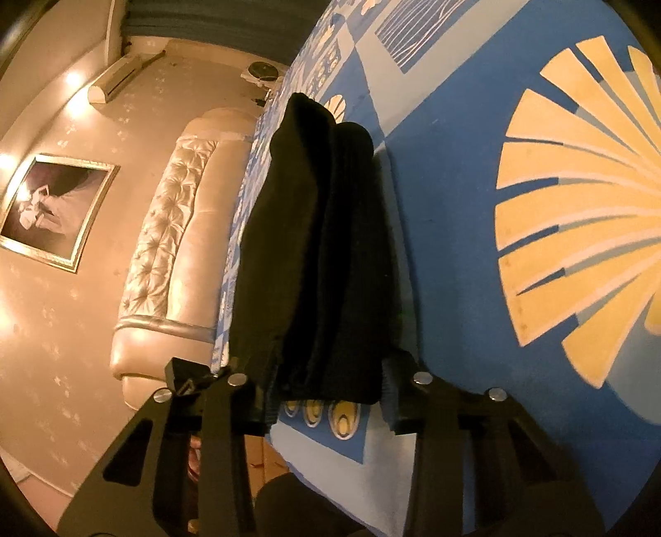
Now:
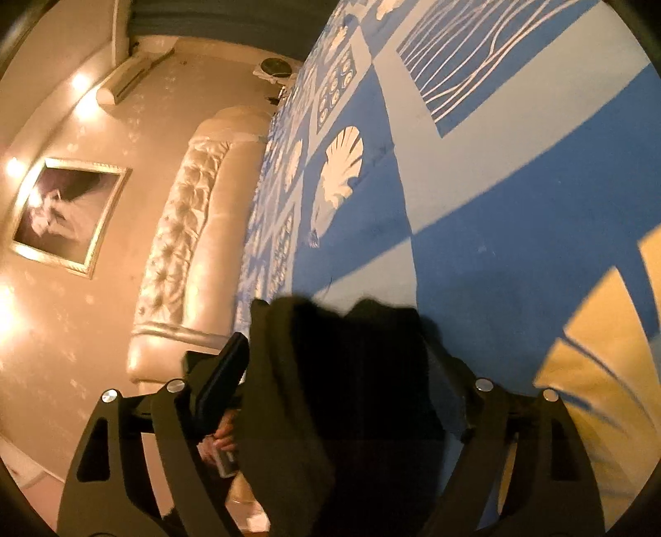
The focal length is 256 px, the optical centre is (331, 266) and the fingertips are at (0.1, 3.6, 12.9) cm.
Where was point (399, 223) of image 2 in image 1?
[375, 135]
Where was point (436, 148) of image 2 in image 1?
[401, 82]
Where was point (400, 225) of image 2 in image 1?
[375, 136]
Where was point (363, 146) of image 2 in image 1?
[345, 103]
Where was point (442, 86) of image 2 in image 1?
[406, 45]
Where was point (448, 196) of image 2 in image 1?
[409, 104]
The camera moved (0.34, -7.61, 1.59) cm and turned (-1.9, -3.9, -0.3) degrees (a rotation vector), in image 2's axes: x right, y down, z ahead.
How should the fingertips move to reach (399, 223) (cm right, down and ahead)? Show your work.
In image 1: (375, 135)
Lens distortion: too large to triangulate
Depth by eye ≈ 14.9 cm
Right of the camera ≈ 4.1 cm
Down from the camera ≈ -2.6 cm
From the fingertips = (right, down, depth) - fingertips = (4.1, -2.6, 14.9) - (0.1, 3.6, 12.9) = (4.0, -6.2, 2.0) cm
Between the fingers? no
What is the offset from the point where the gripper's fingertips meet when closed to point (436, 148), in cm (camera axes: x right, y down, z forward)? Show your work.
In image 1: (401, 82)
Lens distortion: too large to triangulate
Depth by eye ≈ 12.4 cm
Right of the camera ≈ 5.9 cm
Down from the camera ≈ -6.7 cm
From the fingertips = (right, down, depth) - fingertips = (5.9, -6.7, 12.4) - (0.1, 3.6, 12.9) = (5.8, -10.3, -0.5) cm
Between the fingers? no
